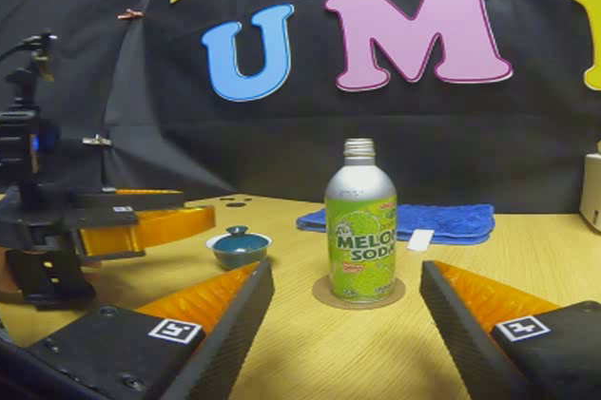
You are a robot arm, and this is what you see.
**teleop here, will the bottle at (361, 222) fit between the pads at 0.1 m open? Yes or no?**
yes

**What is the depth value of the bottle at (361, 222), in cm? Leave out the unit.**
23.6

